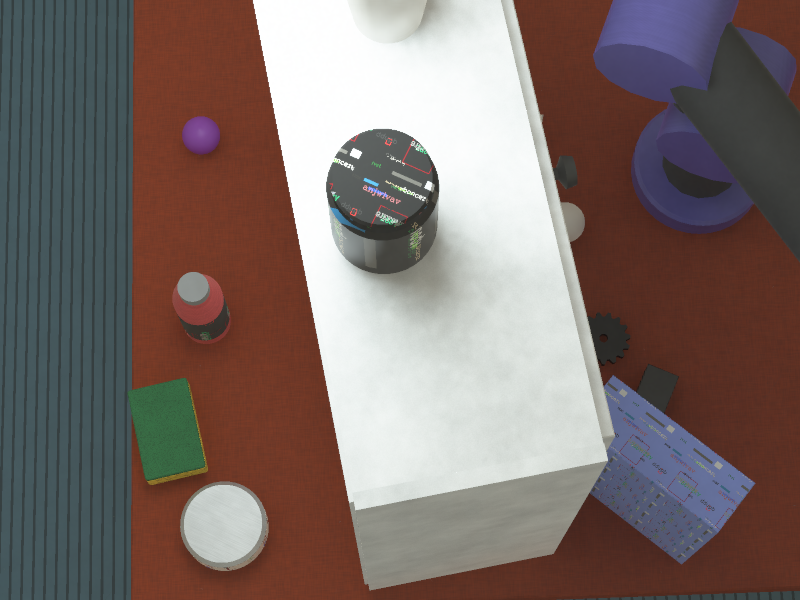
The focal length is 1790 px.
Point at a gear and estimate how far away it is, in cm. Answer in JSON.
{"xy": [612, 336], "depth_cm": 183.4}
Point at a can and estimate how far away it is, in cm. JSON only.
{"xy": [224, 526], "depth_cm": 175.5}
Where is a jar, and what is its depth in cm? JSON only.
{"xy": [383, 201], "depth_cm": 123.6}
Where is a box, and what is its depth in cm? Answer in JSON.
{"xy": [665, 477], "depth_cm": 158.1}
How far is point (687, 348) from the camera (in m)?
1.84
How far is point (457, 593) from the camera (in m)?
1.77
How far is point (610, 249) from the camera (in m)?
1.87
